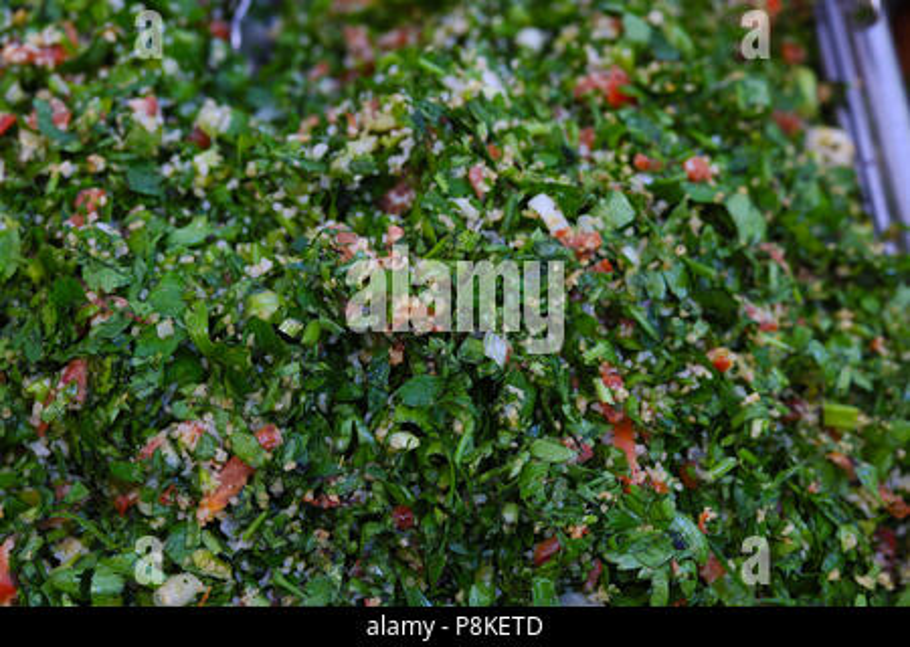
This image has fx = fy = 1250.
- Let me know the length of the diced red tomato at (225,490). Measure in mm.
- 14 millimeters
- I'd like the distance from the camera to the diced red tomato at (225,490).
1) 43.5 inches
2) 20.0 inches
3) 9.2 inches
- 3) 9.2 inches
